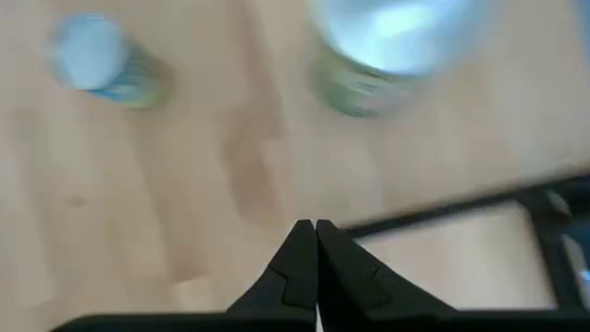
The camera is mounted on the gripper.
how wide the can at [102, 65] is? ~61 mm.
The can at [102, 65] is how far from the camera? ~308 mm.
